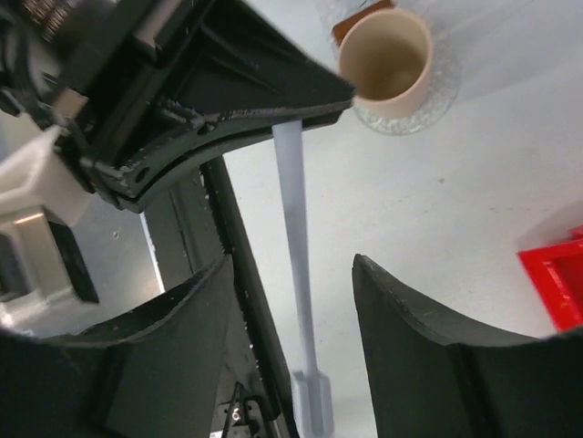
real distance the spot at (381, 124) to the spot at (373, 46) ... 4 in
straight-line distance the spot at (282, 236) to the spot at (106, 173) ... 13 in
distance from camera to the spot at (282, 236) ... 18 in
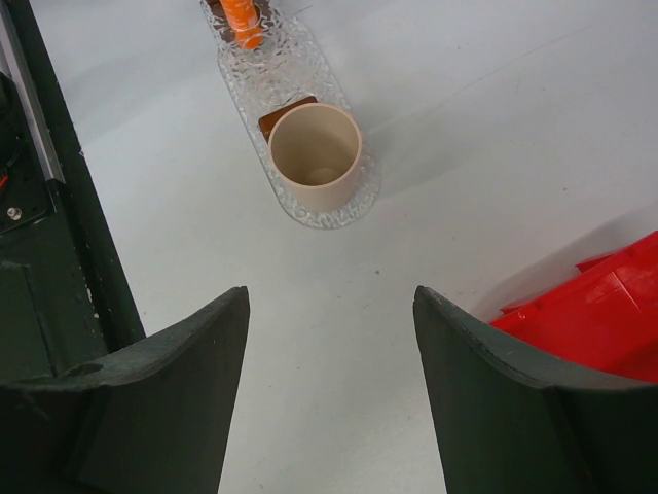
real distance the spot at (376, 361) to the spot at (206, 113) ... 13 in
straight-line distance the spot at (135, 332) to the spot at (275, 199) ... 8 in
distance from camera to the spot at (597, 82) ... 18 in
